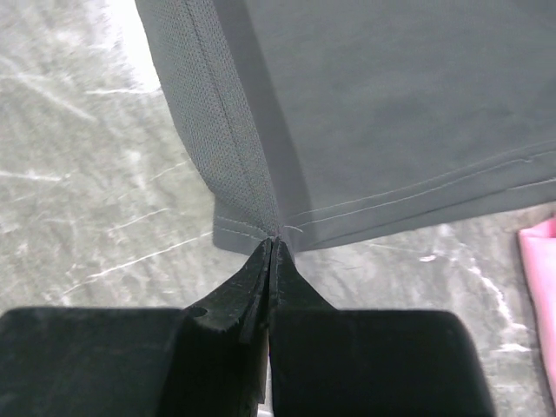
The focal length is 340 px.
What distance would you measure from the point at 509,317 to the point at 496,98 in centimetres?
14.0

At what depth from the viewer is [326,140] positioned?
19.1cm

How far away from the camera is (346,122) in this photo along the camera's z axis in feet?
0.619

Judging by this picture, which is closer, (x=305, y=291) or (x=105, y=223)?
(x=305, y=291)

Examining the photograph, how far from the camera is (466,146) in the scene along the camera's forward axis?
19.4 cm

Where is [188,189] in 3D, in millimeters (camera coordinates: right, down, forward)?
(-55, -10, 195)

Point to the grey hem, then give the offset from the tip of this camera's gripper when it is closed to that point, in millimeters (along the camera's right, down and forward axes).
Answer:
(365, 114), offset (50, -69, 39)

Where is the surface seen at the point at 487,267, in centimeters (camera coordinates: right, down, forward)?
(12.7, 3.8, 21.2)

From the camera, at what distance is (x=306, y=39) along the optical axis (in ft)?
0.585

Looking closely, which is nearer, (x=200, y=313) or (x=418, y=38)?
(x=200, y=313)

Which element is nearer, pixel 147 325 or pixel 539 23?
pixel 147 325

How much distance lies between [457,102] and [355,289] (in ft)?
0.405

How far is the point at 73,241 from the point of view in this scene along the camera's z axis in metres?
0.200

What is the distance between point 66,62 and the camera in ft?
0.583

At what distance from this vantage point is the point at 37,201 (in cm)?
19.4

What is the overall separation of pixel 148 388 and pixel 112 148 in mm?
186

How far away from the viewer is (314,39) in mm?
178

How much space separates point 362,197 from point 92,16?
0.567 ft
